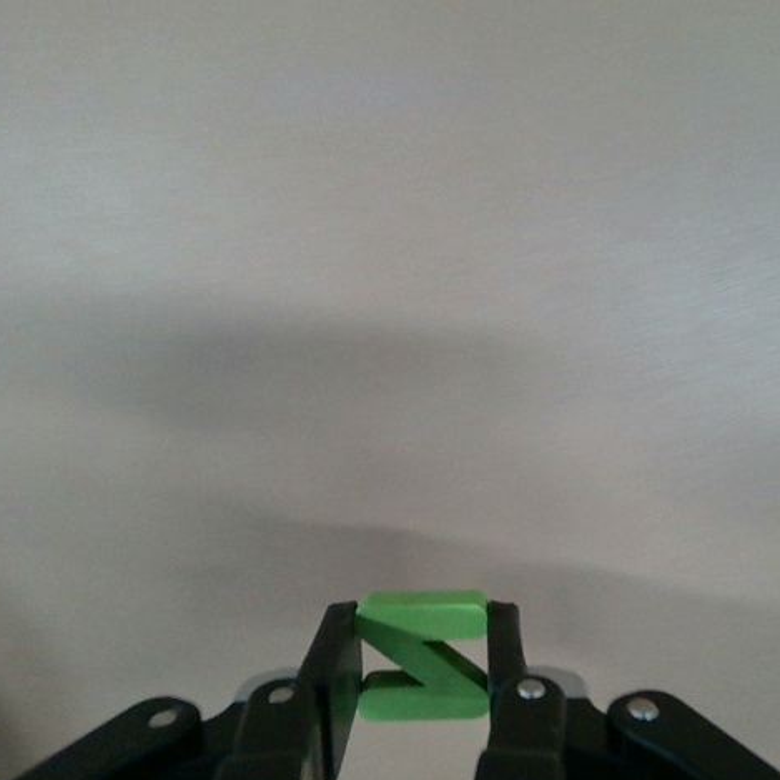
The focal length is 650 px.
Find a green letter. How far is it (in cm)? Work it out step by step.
Location: (423, 657)
Opposite edges: (421, 593), (423, 721)
Apparent span = sqrt((423 - 421)^2 + (721 - 593)^2) = 128 px
True span ≈ 3.1 cm
Depth = focal length * true span / apparent span = 650 * 3.1 / 128 = 15.7 cm
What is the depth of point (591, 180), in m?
0.197
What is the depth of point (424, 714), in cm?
15.7
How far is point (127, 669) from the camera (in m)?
0.222
